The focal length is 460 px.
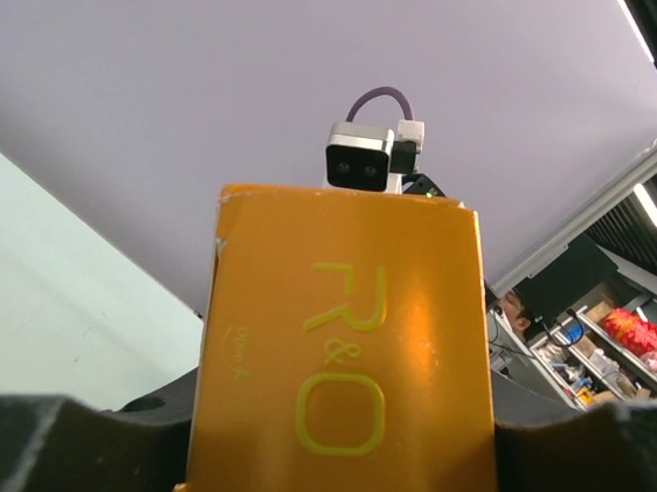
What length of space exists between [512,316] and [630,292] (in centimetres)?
412.6

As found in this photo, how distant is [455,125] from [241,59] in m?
0.40

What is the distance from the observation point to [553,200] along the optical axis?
94.0 centimetres

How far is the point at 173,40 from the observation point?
771mm

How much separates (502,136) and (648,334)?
3769 millimetres

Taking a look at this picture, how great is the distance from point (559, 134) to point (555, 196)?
0.421 ft

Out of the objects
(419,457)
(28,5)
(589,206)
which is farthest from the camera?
(589,206)

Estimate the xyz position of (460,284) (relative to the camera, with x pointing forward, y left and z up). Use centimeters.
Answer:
(7.1, -2.1, -0.6)

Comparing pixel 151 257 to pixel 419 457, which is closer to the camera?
pixel 419 457

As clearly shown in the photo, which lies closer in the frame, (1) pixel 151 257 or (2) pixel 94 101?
(2) pixel 94 101

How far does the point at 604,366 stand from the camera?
369.0cm

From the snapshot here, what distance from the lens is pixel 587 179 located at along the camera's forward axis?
36.87 inches

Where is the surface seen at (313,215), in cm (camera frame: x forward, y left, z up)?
(7.3, 0.2, 0.5)

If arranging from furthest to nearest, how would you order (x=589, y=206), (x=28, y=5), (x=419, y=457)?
(x=589, y=206) → (x=28, y=5) → (x=419, y=457)

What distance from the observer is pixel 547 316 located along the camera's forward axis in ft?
3.52

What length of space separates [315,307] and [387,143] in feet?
0.81

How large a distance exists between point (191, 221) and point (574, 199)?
2.577 feet

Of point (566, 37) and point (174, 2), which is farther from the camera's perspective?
point (566, 37)

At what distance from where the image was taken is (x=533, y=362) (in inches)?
43.56

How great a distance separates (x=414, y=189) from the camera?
0.38 meters

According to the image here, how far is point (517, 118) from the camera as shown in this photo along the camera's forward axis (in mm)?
868

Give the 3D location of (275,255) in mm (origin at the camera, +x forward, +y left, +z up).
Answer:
(70, 8, -1)

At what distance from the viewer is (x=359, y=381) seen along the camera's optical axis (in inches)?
2.51
